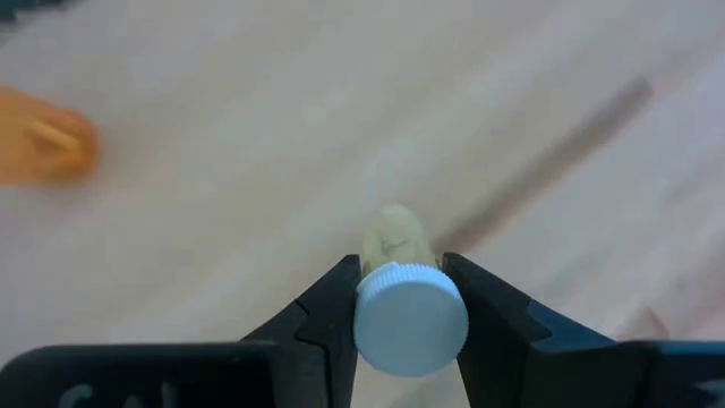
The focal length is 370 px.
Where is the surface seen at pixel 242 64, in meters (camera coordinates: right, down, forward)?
(-0.058, -0.067, 0.170)

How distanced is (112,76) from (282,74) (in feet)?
0.26

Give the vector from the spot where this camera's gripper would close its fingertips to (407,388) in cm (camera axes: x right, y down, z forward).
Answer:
(1.4, 8.7, 10.5)

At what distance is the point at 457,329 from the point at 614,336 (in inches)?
7.72

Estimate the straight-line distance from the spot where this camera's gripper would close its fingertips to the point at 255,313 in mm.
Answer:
89

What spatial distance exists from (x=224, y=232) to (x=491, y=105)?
0.14m

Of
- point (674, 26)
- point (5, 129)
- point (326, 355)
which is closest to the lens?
point (326, 355)

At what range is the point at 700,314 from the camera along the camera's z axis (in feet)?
0.72

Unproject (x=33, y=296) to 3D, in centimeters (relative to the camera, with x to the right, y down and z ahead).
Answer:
(-15.2, 4.1, 16.6)

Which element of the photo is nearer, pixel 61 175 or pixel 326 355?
pixel 326 355

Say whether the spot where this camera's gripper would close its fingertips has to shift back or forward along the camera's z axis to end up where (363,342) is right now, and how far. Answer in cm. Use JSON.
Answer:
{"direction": "back", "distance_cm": 3.0}

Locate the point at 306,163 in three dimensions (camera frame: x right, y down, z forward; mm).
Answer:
(-28, -20, 170)

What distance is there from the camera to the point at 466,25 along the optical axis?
174mm

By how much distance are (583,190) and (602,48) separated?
81 millimetres

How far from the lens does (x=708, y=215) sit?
8.72 inches

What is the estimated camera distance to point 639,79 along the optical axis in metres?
0.22

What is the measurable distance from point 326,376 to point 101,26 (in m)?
0.20

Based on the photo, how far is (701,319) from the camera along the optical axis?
0.22 meters

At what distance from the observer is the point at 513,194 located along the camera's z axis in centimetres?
21.7

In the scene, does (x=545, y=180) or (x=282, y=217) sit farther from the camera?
(x=545, y=180)

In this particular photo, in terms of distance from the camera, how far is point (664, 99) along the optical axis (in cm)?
22.2

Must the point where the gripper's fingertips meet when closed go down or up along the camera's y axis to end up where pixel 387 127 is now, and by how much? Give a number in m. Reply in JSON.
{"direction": "up", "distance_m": 0.056}

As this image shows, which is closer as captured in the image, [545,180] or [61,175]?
[61,175]

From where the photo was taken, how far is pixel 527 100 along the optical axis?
174 millimetres

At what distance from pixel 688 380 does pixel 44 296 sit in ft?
0.73

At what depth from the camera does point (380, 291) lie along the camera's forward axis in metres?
0.08

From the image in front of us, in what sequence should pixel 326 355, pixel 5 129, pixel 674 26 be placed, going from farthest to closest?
1. pixel 674 26
2. pixel 5 129
3. pixel 326 355
